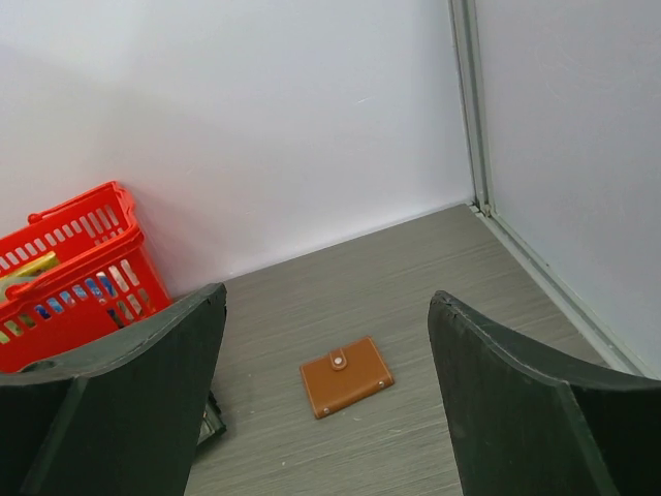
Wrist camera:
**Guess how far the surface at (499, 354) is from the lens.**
The camera is 8.6 cm from the surface at (499, 354).

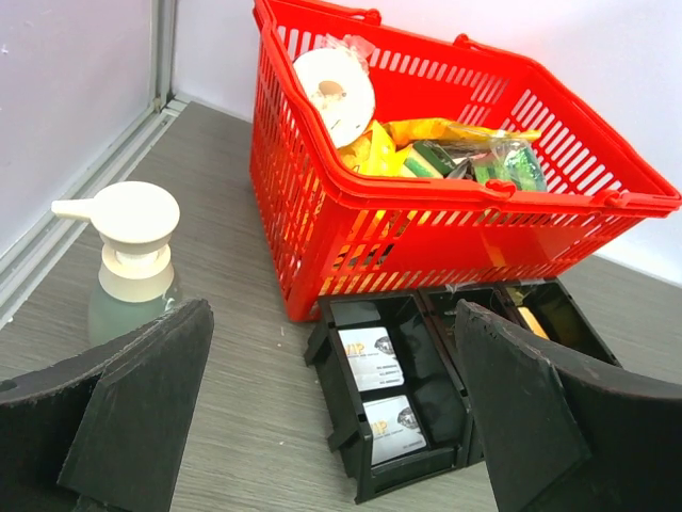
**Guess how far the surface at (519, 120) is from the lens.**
The camera is 64.5 cm from the surface at (519, 120).

